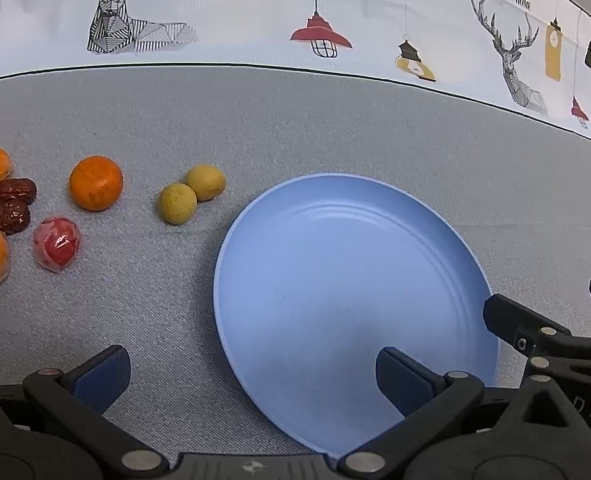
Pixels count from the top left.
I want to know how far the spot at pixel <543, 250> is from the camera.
About 13.8 inches.
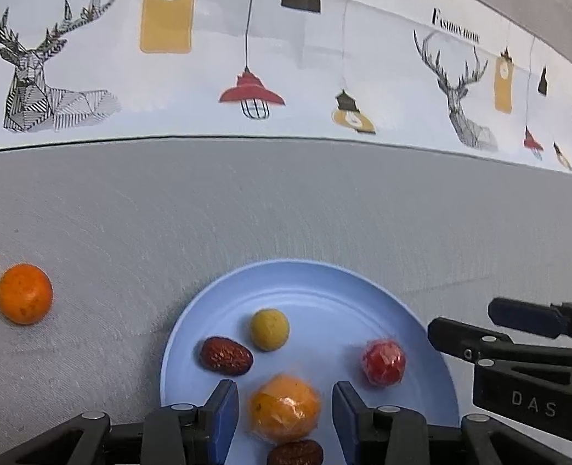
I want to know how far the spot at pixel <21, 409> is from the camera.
About 7.2 inches.
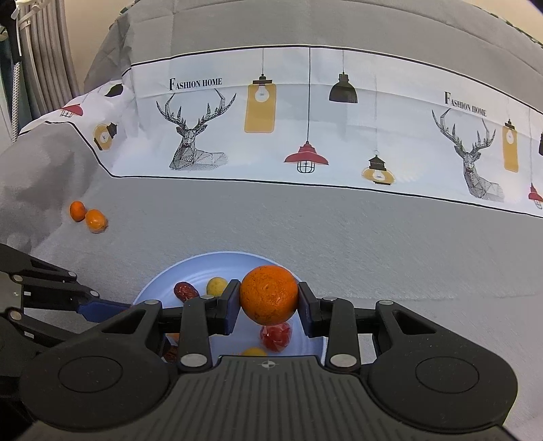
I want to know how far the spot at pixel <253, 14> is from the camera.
About 16.3 inches.
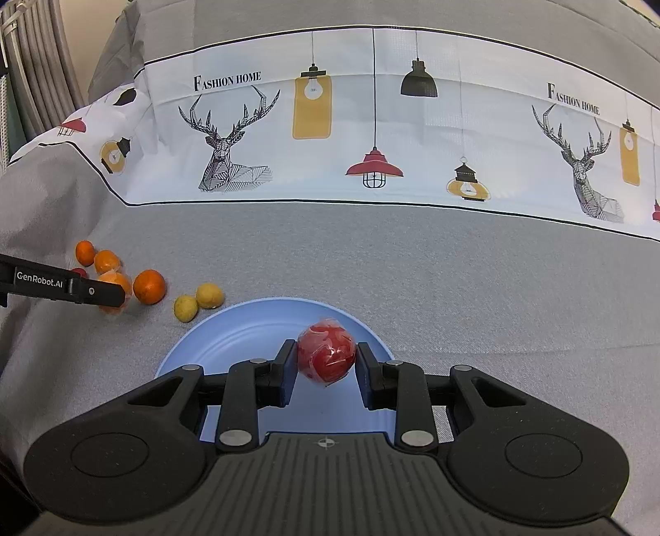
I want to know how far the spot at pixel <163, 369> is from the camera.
About 8.8 inches.
